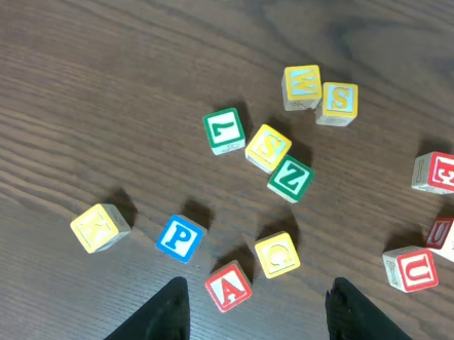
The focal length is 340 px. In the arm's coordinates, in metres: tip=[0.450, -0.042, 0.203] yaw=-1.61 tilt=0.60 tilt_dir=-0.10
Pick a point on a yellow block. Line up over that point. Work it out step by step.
Yellow block: pixel (275, 249)
Where the gripper would land: (244, 248)
Offset right in the picture ≈ 0.025 m
Offset up in the picture ≈ 0.002 m
Picture right, in the arm's axes = (cos(yaw), sin(yaw)) = (cos(-1.61), sin(-1.61)) = (-0.039, -0.999)
Picture up, in the arm's axes = (-sin(yaw), cos(yaw)) = (0.999, -0.039)
Move = offset right × picture right + offset up × picture up = 0.025 × (-0.039, -0.999) + 0.002 × (0.999, -0.039) = (0.001, -0.025) m
New position = tip + move = (0.450, -0.042) + (0.001, -0.025) = (0.451, -0.067) m
Distance to move = √(0.001² + (-0.025)²) = 0.025 m
Already lined up (within 0.02 m)? 0.025 ≥ 0.02, so no
